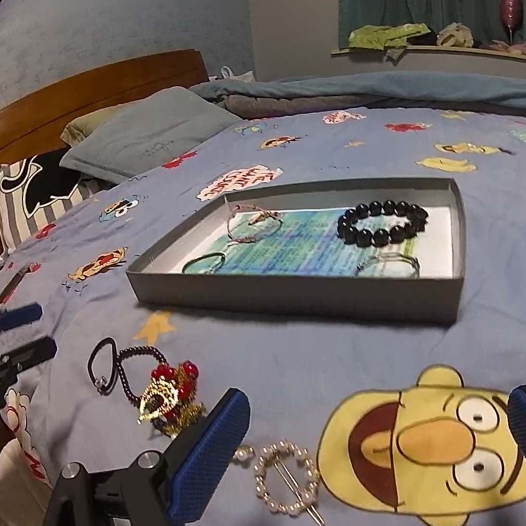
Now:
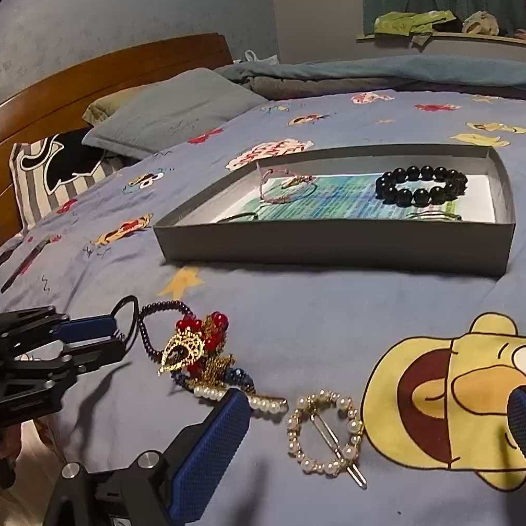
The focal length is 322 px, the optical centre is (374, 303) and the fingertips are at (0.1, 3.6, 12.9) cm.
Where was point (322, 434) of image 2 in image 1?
[284, 480]
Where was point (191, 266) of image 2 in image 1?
[163, 310]
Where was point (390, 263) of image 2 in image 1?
[346, 313]
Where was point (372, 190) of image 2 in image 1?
[334, 229]
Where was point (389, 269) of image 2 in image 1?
[345, 320]
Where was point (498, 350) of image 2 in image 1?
[443, 402]
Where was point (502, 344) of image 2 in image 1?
[447, 396]
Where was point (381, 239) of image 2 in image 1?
[336, 293]
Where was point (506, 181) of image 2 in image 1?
[464, 221]
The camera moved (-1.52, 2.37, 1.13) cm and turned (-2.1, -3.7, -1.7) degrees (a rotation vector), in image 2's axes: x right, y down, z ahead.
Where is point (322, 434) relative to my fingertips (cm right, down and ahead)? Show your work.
In image 1: (284, 480)
Lens distortion: too large to triangulate
Estimated depth: about 13.7 cm
Right of the camera: about -2.4 cm
Down from the camera: about 6.0 cm
Offset = (right, down, depth) - fingertips = (-2.4, 6.0, 13.7) - (0.1, 3.6, 12.9) = (-2.5, 2.4, 0.8) cm
If I closed now, would that point be between the fingertips? no
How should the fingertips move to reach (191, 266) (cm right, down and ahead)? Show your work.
In image 1: (163, 310)
Lens distortion: too large to triangulate
Estimated depth: about 24.0 cm
Right of the camera: about -15.5 cm
Down from the camera: about -3.2 cm
Offset = (right, down, depth) - fingertips = (-15.5, -3.2, 24.0) - (0.1, 3.6, 12.9) = (-15.6, -6.8, 11.1) cm
If I closed now, would that point be between the fingertips? no
